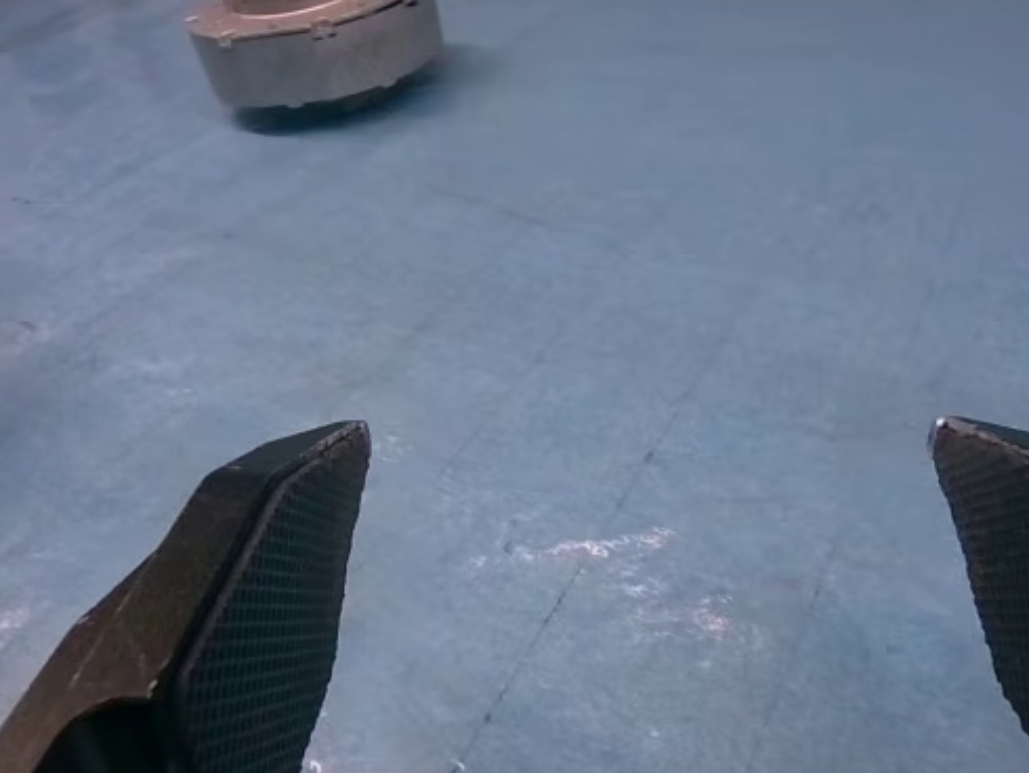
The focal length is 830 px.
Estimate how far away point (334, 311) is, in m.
0.244
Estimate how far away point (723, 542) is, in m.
0.165
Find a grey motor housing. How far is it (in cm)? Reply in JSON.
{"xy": [322, 28], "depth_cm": 30.9}
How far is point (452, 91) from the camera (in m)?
0.366
